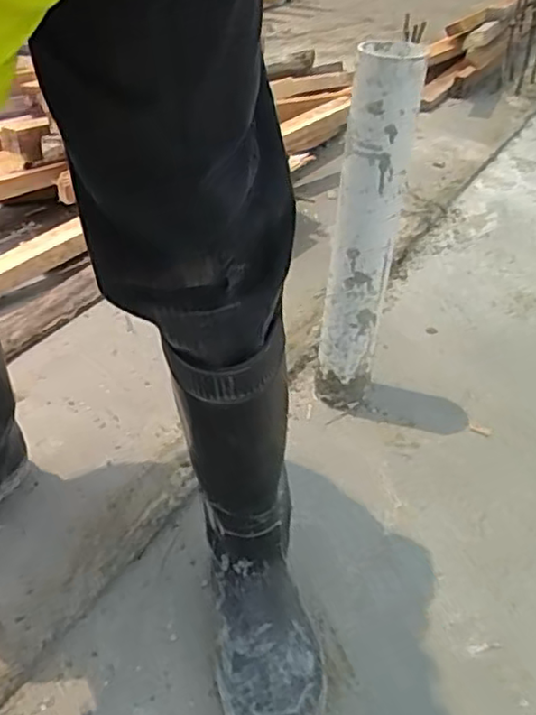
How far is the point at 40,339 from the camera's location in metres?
1.006

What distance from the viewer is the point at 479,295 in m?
1.200

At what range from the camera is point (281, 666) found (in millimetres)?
608

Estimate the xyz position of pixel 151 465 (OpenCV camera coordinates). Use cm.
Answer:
(-14.6, 13.2, 82.1)

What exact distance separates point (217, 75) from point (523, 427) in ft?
2.416

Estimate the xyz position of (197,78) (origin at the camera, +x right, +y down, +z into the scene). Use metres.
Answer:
(-0.042, -0.165, 0.373)

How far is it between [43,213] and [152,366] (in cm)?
59.7

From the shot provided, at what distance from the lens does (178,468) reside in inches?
32.12

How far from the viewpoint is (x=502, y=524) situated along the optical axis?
0.803 m

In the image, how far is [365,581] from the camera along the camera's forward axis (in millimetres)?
736

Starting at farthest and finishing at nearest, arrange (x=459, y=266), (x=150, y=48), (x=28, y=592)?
(x=459, y=266)
(x=28, y=592)
(x=150, y=48)

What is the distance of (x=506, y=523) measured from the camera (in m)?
0.803

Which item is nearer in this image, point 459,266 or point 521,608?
point 521,608

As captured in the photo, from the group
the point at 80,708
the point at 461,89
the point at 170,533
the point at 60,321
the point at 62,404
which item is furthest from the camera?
the point at 461,89

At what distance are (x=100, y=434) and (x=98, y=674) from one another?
30.2 centimetres

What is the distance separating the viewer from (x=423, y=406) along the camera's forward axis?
0.950 meters

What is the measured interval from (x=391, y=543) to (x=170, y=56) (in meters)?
0.585

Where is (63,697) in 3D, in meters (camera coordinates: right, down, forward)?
(-0.192, 0.315, 0.632)

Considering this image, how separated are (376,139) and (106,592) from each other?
0.570 metres

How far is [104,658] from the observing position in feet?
2.167

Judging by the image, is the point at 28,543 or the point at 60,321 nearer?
the point at 28,543

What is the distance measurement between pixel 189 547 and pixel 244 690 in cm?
18.8

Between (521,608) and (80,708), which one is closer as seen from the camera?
(80,708)
